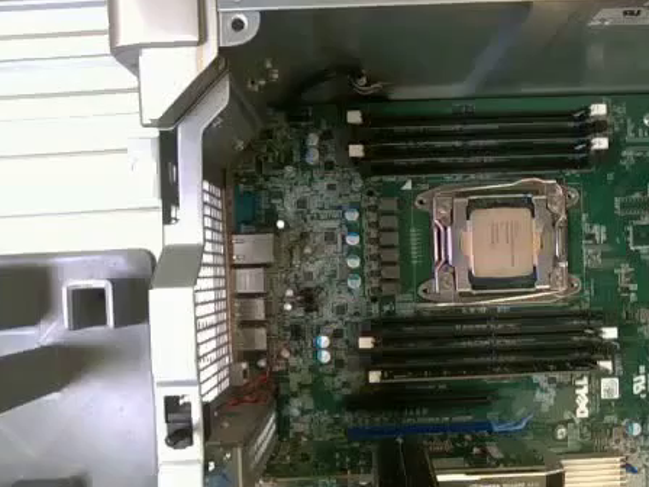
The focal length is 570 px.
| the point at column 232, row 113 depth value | 24.9 centimetres |
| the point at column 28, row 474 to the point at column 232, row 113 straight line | 28.8 centimetres |
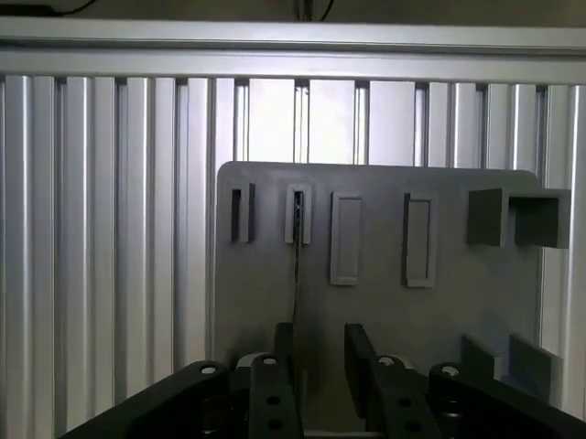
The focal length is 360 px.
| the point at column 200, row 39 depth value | 23.4 centimetres |
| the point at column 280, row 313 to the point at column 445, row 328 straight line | 10.7 centimetres |
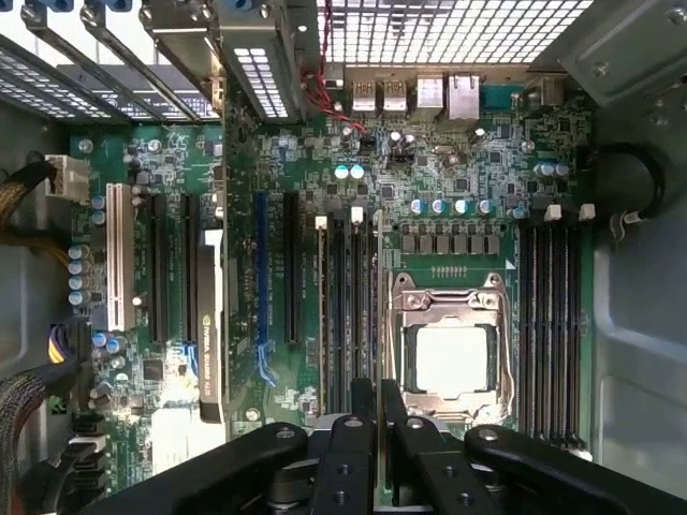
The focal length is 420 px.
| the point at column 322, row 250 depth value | 23.0 centimetres |
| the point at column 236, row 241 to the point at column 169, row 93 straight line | 8.4 centimetres |
